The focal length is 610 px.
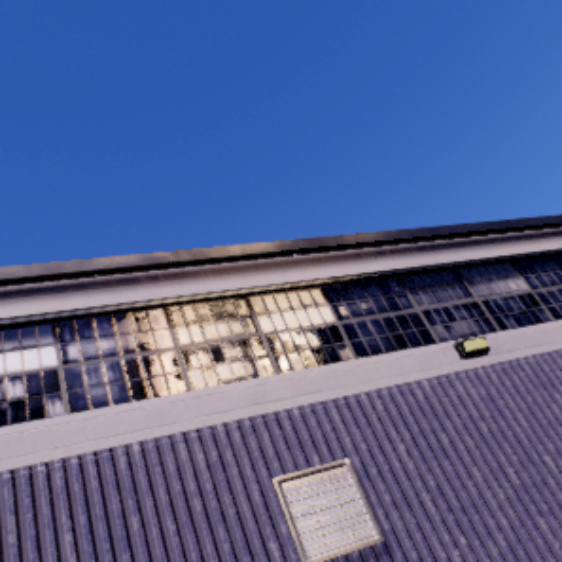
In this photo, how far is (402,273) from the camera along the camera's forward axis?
9957mm

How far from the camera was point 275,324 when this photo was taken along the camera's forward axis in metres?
8.67

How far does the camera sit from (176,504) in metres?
6.52

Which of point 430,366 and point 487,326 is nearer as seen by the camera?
point 430,366

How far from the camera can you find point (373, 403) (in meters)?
7.99

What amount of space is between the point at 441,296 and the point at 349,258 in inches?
65.4

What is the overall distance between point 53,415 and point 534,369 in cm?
676

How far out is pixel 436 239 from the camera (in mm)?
10625

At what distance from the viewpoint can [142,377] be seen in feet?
24.9

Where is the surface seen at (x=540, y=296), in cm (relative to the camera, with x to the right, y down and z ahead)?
(452, 27, 1052)

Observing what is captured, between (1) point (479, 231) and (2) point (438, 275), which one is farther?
(1) point (479, 231)

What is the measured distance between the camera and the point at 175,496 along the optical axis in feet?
21.5

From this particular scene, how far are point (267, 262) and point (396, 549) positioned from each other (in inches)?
172

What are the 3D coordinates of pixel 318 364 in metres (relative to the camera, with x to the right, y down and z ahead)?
(0.53, 1.16, 8.39)

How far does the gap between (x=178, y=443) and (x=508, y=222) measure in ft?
24.6

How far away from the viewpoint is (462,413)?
824cm

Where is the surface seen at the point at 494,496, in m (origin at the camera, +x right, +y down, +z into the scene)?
(2.65, 2.67, 7.50)

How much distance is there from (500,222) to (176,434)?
730 centimetres

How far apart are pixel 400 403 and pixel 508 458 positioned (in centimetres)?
154

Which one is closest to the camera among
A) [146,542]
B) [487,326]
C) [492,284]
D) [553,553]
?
[146,542]

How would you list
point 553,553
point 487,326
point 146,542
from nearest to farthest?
point 146,542 < point 553,553 < point 487,326

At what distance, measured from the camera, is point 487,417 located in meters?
8.29

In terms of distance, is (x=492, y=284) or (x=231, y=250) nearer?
(x=231, y=250)
